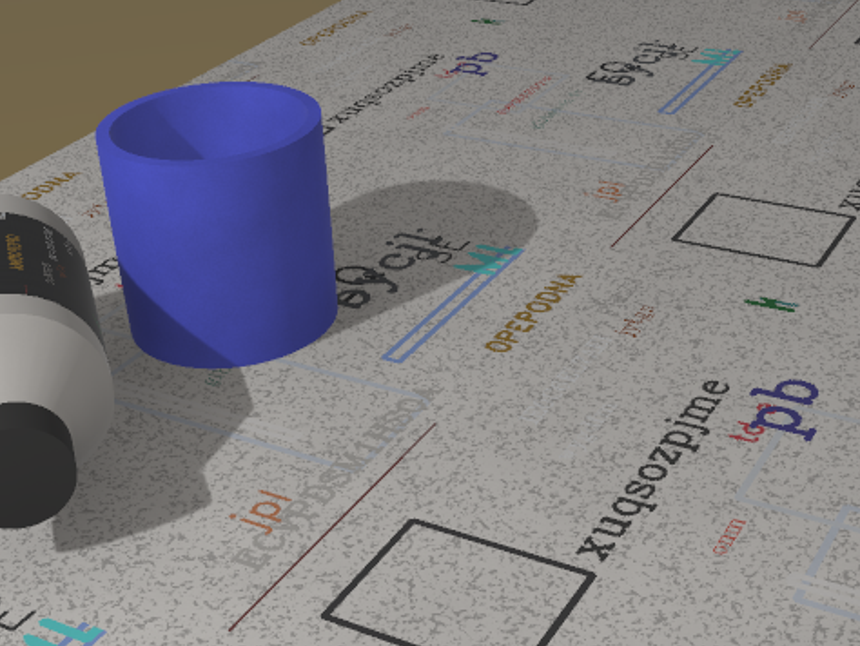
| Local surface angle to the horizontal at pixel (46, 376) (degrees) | 48 |
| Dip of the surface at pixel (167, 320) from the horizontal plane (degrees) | 89 |
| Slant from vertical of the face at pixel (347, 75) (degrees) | 90 |
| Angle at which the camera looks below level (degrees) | 29 |
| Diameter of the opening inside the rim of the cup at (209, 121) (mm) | 62 |
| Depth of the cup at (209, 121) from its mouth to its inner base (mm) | 63 |
